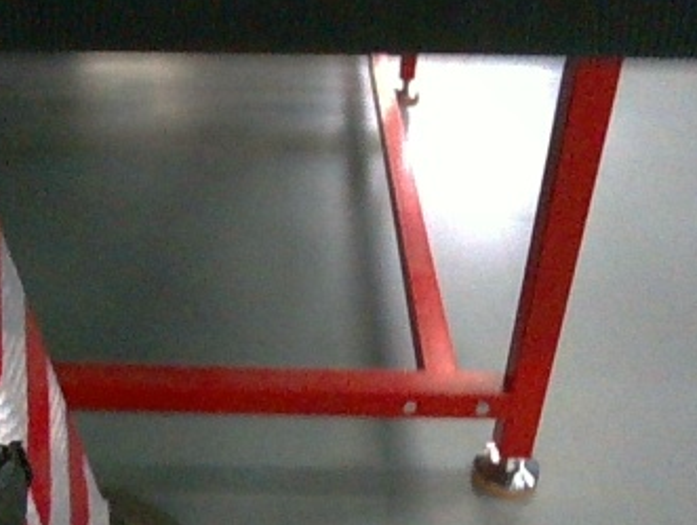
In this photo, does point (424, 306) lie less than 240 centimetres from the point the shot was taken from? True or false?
true
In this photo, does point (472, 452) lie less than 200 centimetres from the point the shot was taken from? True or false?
true
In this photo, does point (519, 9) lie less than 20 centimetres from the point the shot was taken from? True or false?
true
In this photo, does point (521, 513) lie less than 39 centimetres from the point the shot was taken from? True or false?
false
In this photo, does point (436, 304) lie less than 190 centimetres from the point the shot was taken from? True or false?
true
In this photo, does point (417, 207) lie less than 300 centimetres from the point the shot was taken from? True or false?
true
